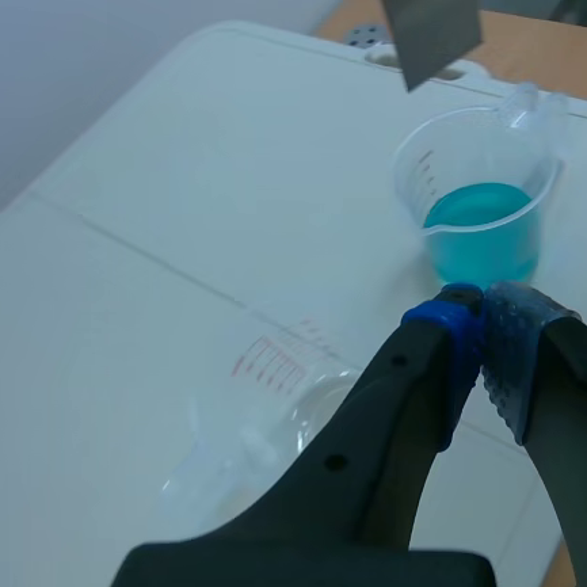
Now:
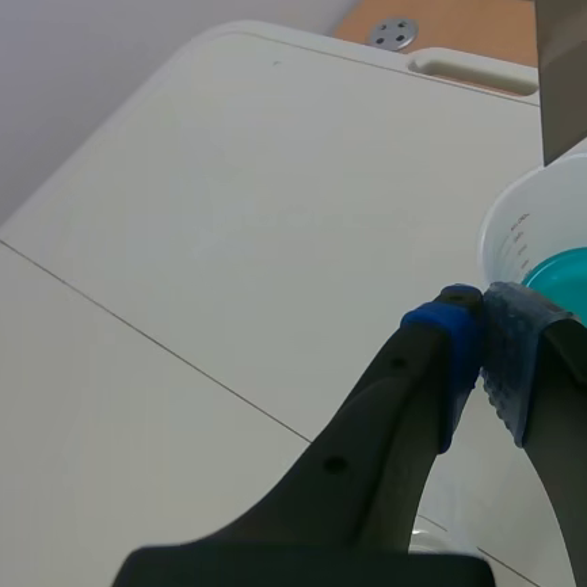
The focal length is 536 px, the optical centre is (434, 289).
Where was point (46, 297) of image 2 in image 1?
[76, 234]
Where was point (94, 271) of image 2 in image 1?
[114, 215]
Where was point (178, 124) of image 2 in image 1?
[180, 103]
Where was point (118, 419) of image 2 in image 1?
[137, 317]
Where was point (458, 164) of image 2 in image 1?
[399, 131]
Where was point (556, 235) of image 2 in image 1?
[459, 172]
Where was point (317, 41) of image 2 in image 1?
[294, 39]
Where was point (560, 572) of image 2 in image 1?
hidden
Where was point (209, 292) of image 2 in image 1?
[206, 226]
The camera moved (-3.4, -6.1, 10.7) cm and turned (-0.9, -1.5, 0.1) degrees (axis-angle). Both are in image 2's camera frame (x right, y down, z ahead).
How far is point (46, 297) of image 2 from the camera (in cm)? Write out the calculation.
Same point in image 1: (76, 234)
Lens distortion: small
Corrected for the turn = (76, 234) rotated by (0.9, 1.5, -0.1) degrees = (95, 227)
Shift in y = 227 - 297 = -70 px
Pixels from centre = 227 - 289 = -62 px
Depth = (focal length * move down - pixels from centre * move ahead) / shift = (536 * (-6.1) - (-62) * 10.7) / (-70) = (-3269.6 - (-663.4)) / (-70) = -2606.2 / (-70) = 37.2 cm
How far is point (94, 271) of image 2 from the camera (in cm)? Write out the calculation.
Same point in image 1: (114, 215)
Lens distortion: small
Corrected for the turn = (114, 215) rotated by (0.9, 1.5, -0.1) degrees = (132, 208)
Shift in y = 208 - 271 = -63 px
Pixels from centre = 208 - 289 = -81 px
Depth = (focal length * move down - pixels from centre * move ahead) / shift = (536 * (-6.1) - (-81) * 10.7) / (-63) = (-3269.6 - (-866.7)) / (-63) = -2402.9 / (-63) = 38.1 cm
